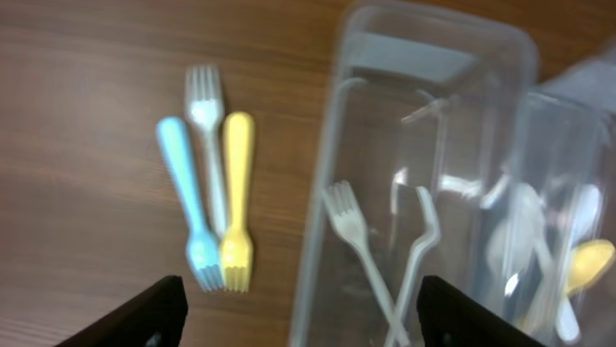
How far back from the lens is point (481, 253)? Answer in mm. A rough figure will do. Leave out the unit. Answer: 303
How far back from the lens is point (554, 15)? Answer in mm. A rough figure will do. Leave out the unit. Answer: 328
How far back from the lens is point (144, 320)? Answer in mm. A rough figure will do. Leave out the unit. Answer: 73
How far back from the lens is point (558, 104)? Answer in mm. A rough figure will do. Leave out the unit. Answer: 318
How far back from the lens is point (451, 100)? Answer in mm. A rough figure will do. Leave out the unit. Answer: 312
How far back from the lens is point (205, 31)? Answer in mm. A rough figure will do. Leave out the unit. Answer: 297
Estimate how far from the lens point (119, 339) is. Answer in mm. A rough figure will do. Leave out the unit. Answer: 64
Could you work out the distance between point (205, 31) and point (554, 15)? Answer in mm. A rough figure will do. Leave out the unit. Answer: 348
